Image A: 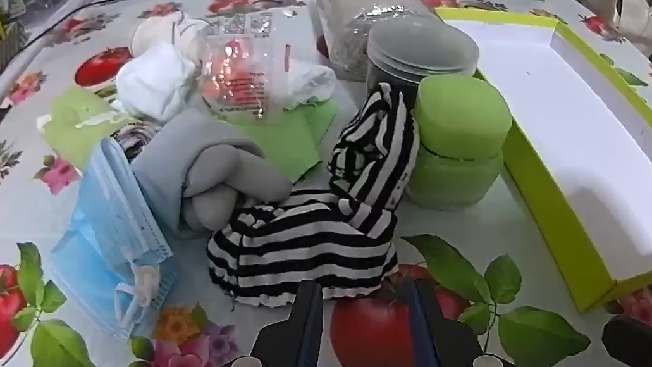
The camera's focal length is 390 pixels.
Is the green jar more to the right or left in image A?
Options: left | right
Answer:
right
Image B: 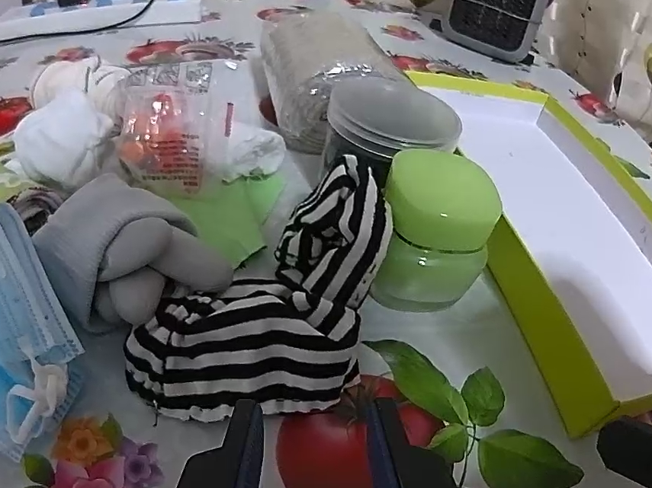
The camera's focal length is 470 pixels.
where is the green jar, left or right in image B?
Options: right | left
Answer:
right
